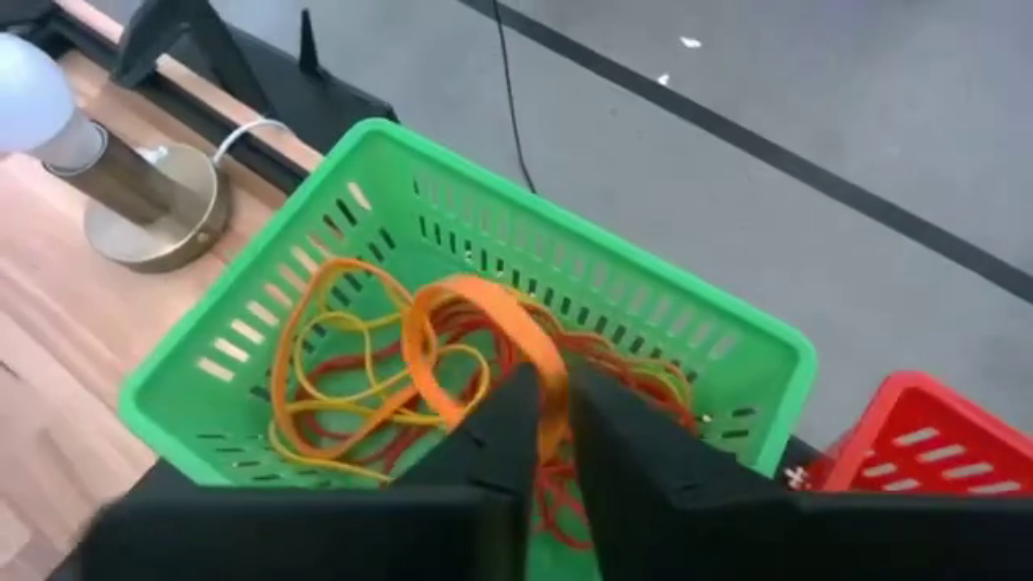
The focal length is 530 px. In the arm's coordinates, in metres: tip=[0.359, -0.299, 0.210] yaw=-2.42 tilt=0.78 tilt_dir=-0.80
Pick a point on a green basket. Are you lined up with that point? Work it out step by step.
Green basket: pixel (399, 207)
Going straight down, the gripper lands at: (547, 478)
Error right in the picture ≈ -0.055 m
Error up in the picture ≈ 0.081 m
Picture right, in the arm's axes = (cos(yaw), sin(yaw)) = (cos(-2.42), sin(-2.42)) = (-0.751, -0.661)
Picture up, in the arm's axes = (-sin(yaw), cos(yaw)) = (0.661, -0.751)
Move = error right × picture right + error up × picture up = -0.055 × (-0.751, -0.661) + 0.081 × (0.661, -0.751) = (0.095, -0.024) m
Goal = tip + move = (0.359, -0.299) + (0.095, -0.024) = (0.454, -0.323) m
Length of the move = √(0.095² + (-0.024)²) = 0.098 m
Lined up (within 0.02 m)? 0.098 ≥ 0.02, so no
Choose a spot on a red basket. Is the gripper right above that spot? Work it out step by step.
Red basket: pixel (927, 444)
Going straight down, the gripper lands at: (547, 478)
Error right in the picture ≈ 0.102 m
Error up in the picture ≈ -0.006 m (as if seen from straight overhead; perspective puts the point's pixel above the landing spot)
Picture right, in the arm's axes = (cos(yaw), sin(yaw)) = (cos(-2.42), sin(-2.42)) = (-0.751, -0.661)
Picture up, in the arm's axes = (-sin(yaw), cos(yaw)) = (0.661, -0.751)
Move = error right × picture right + error up × picture up = 0.102 × (-0.751, -0.661) + (-0.006) × (0.661, -0.751) = (-0.081, -0.063) m
Goal = tip + move = (0.359, -0.299) + (-0.081, -0.063) = (0.278, -0.362) m
Length of the move = √((-0.081)² + (-0.063)²) = 0.103 m
Lined up (within 0.02 m)? 0.103 ≥ 0.02, so no
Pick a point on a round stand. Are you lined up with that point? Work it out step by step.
Round stand: pixel (155, 247)
Going straight down, the gripper lands at: (547, 478)
Error right in the picture ≈ -0.262 m
Error up in the picture ≈ 0.146 m
Picture right, in the arm's axes = (cos(yaw), sin(yaw)) = (cos(-2.42), sin(-2.42)) = (-0.751, -0.661)
Picture up, in the arm's axes = (-sin(yaw), cos(yaw)) = (0.661, -0.751)
Move = error right × picture right + error up × picture up = -0.262 × (-0.751, -0.661) + 0.146 × (0.661, -0.751) = (0.293, 0.064) m
Goal = tip + move = (0.359, -0.299) + (0.293, 0.064) = (0.652, -0.235) m
Length of the move = √(0.293² + 0.064²) = 0.300 m
Lined up (within 0.02 m)? 0.300 ≥ 0.02, so no
